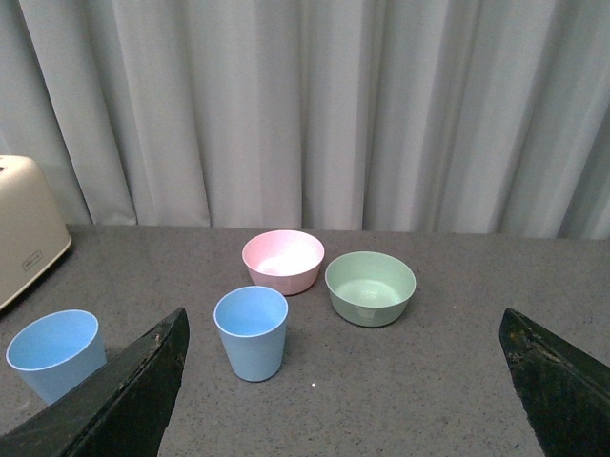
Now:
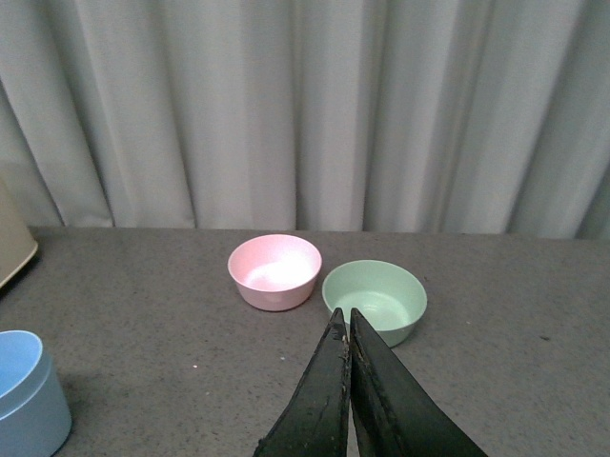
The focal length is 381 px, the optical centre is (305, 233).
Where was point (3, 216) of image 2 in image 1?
[46, 211]
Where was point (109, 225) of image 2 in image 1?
[133, 223]
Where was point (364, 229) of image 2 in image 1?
[364, 229]
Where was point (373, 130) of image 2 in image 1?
[371, 139]
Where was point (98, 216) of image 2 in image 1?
[124, 215]
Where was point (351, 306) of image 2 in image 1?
[350, 291]
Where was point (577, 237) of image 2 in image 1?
[558, 237]
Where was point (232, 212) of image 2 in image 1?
[244, 212]
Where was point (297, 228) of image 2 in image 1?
[303, 227]
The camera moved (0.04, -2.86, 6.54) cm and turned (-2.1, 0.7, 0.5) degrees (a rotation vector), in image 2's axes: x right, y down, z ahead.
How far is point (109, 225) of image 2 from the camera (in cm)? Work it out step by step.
In image 1: (133, 223)
Lens distortion: small
Without the rotation = (133, 223) rotated by (2.1, -0.7, -0.5) degrees = (127, 210)
Disparity in x = 127 - 109 = 18 px
Pixels from centre = 127 - 305 = -178 px
Depth = (focal length · move right - pixels from centre · move ahead) / disparity = (381 · 0.04 - (-178) · 6.54) / 18 = (15.24 - (-1164.12)) / 18 = 1179.36 / 18 = 65.5 cm
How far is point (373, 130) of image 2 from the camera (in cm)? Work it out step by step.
In image 1: (371, 139)
Lens distortion: small
Without the rotation = (371, 139) rotated by (2.1, -0.7, -0.5) degrees = (366, 124)
Disparity in x = 366 - 373 = -7 px, too small to triangulate
Estimated depth ≈ 58.5 cm
